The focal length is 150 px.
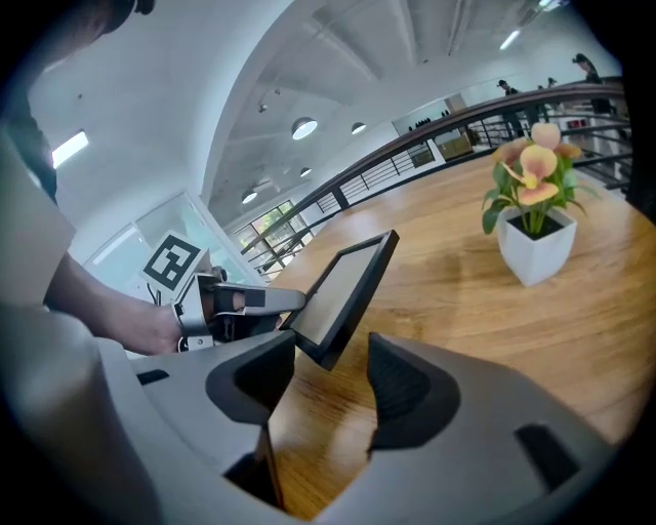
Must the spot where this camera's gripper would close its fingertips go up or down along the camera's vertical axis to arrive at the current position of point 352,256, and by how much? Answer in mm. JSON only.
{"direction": "up", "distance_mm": 55}

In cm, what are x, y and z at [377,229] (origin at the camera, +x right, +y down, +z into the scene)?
(13.9, -8.6, 43.7)

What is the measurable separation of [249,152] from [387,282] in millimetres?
4775

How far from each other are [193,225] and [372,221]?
3136 mm

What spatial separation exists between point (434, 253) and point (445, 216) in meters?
0.130

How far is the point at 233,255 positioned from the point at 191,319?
8.437 ft

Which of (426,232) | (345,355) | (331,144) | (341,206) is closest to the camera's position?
(345,355)

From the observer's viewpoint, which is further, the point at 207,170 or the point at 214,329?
the point at 207,170

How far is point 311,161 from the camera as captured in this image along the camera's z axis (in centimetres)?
535.7

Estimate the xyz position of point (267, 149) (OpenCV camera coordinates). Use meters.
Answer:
(-1.791, -3.102, 3.676)

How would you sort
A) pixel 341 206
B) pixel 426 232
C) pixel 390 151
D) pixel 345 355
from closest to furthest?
pixel 345 355 < pixel 426 232 < pixel 390 151 < pixel 341 206

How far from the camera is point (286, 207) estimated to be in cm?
571.5

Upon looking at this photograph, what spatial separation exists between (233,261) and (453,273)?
277.5 centimetres

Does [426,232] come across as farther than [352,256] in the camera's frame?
Yes

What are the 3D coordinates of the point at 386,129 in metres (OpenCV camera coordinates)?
(1.907, -4.340, 4.149)

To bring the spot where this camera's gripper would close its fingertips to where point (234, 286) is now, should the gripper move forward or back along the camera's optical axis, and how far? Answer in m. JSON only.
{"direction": "forward", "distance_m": 0.039}

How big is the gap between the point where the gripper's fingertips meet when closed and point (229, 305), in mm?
104

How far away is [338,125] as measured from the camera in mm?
4131

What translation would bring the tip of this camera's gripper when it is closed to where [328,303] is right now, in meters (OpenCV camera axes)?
(0.005, -0.007, 0.050)

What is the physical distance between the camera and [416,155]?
4.043 m

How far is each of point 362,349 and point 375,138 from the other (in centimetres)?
622.5

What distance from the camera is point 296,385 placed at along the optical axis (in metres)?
0.171

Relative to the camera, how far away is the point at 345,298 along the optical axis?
0.459 feet

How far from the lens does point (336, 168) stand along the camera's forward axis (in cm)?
549.8

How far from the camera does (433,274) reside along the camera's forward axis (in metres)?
0.199

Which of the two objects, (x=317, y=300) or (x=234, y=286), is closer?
(x=234, y=286)

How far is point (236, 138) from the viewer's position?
2633mm
